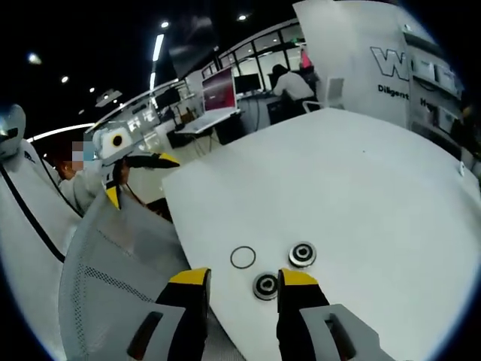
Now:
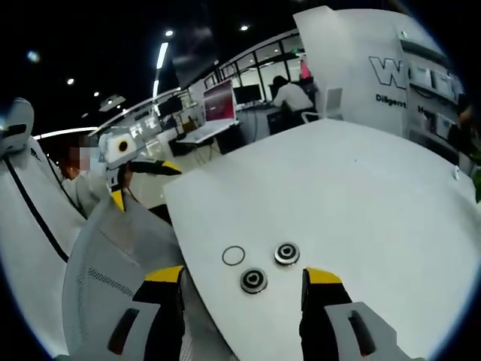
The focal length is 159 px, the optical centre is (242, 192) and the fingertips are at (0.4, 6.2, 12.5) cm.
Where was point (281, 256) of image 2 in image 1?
[297, 258]
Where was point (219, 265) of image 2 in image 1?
[227, 267]
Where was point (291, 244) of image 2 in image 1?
[308, 244]
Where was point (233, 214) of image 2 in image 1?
[239, 210]
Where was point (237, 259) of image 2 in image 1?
[247, 261]
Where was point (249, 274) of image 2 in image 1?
[263, 279]
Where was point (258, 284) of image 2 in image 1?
[273, 290]
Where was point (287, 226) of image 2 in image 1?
[295, 223]
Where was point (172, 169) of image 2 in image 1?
[170, 161]
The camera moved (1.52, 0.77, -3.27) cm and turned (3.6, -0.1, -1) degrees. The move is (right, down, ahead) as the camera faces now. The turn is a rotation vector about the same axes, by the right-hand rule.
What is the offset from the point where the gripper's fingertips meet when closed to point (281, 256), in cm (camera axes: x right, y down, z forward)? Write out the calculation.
Same point in image 1: (297, 258)
Lens distortion: too large to triangulate
Depth ≈ 23.3 cm
Right of the camera ≈ 6.2 cm
Down from the camera ≈ 10.3 cm
Offset = (right, down, depth) − fingertips = (6.2, 10.3, 23.3) − (0.4, 6.2, 12.5) = (5.8, 4.1, 10.8) cm
Would closing now pinch that exact spot? no
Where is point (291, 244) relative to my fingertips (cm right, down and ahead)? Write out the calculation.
Same point in image 1: (308, 244)
Lens distortion: too large to triangulate
Depth ≈ 24.5 cm
Right of the camera ≈ 8.3 cm
Down from the camera ≈ 8.8 cm
Offset = (right, down, depth) − fingertips = (8.3, 8.8, 24.5) − (0.4, 6.2, 12.5) = (7.9, 2.6, 12.0) cm
Would closing now pinch that exact spot? no
